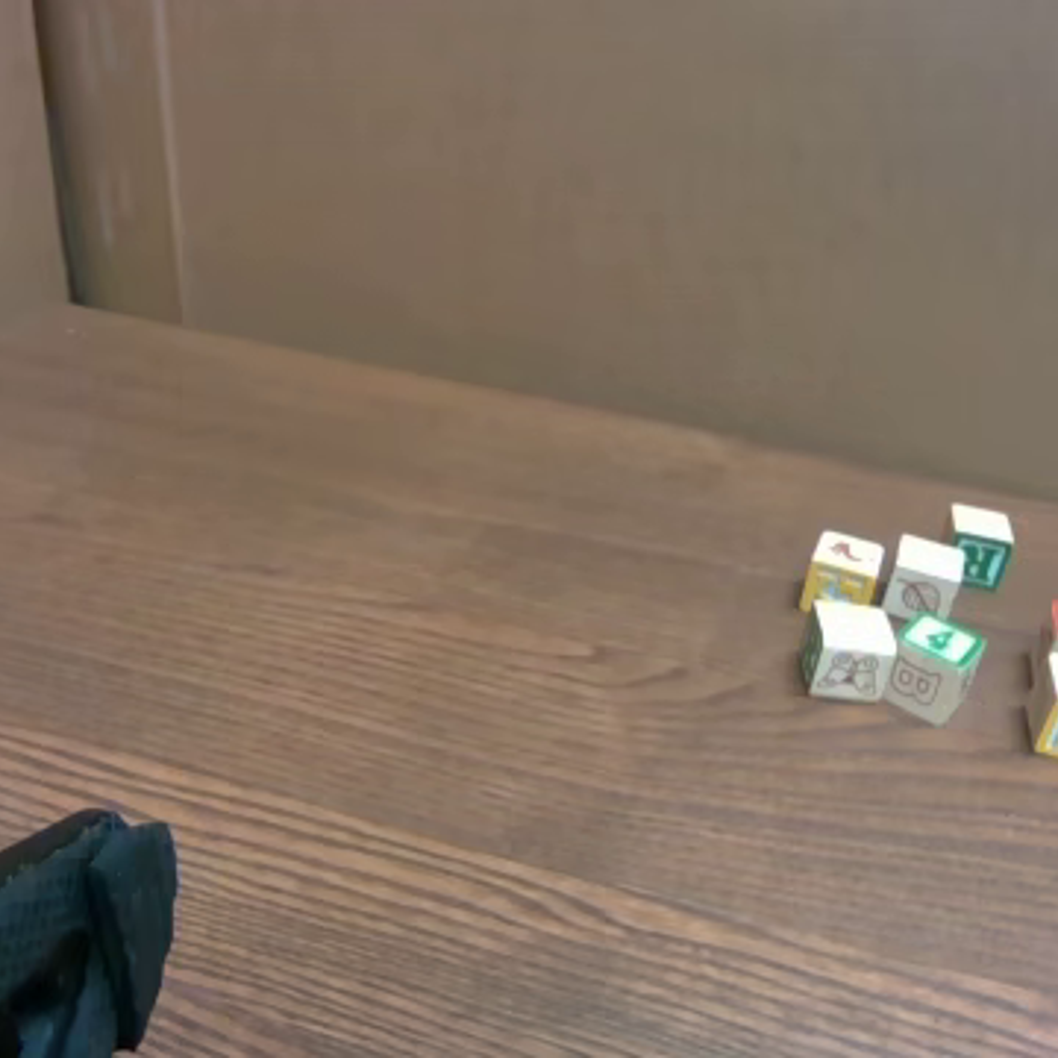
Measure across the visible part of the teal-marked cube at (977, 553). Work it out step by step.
Real span ≈ 4.2 cm
Opposite edges: (971, 586), (987, 509)
Span in the image = sqrt((987 - 971)^2 + (586 - 509)^2) = 79 px
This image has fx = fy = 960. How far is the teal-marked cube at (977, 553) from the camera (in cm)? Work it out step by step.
Depth = focal length * real span / span in the image = 960 * 4.2 / 79 = 51.0 cm
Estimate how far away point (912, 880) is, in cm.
32.0
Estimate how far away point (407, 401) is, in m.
0.617
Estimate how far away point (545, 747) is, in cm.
35.3
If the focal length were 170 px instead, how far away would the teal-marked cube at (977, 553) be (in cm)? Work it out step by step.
Depth = focal length * real span / span in the image = 170 * 4.2 / 79 = 9.0 cm
